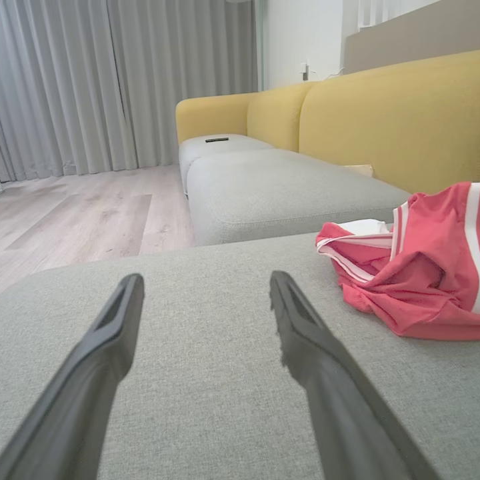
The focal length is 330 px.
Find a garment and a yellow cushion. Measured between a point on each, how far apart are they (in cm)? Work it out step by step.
Garment: pixel (437, 274), depth ≈ 27.1 cm
Yellow cushion: pixel (277, 104), depth ≈ 200.2 cm
Difference in the image plane ≈ 97.8 cm
Depth difference = 200.2 − 27.1 = 173.1 cm
Straight-line distance = √(difference in the image plane² + depth difference²) = √(97.8² + 173.1²) = 198.8 cm
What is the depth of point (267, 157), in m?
1.352
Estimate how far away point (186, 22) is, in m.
3.319
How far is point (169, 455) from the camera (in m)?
0.224
